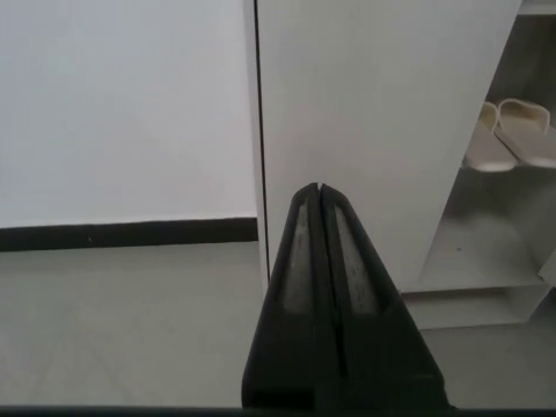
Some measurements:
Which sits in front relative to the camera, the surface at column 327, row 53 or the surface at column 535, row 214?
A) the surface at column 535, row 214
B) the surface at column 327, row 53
B) the surface at column 327, row 53
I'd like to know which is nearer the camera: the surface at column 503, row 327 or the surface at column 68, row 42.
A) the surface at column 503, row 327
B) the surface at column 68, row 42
B) the surface at column 68, row 42
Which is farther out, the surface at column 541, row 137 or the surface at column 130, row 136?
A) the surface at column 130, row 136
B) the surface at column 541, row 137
A) the surface at column 130, row 136
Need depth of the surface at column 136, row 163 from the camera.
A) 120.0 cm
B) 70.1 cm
B) 70.1 cm
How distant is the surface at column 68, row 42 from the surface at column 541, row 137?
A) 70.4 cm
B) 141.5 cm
A) 70.4 cm
